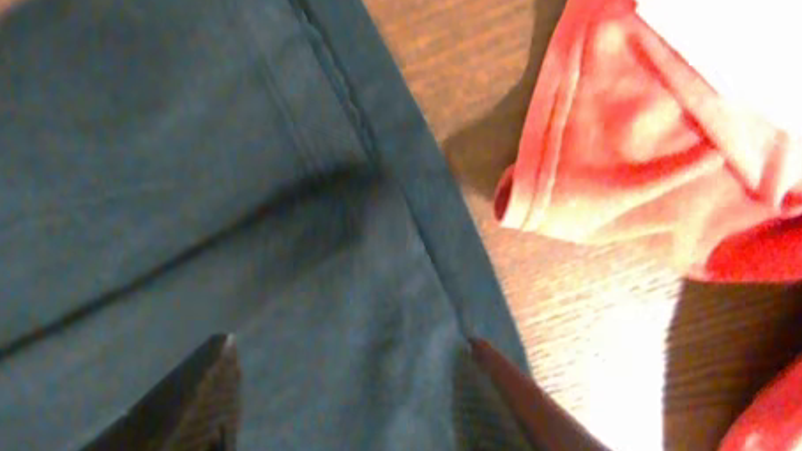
> Does the TCP fall short of the red cloth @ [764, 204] after 20cm along its heading?
A: Yes B: No
B
> left or right for the red cloth
A: right B: left
A
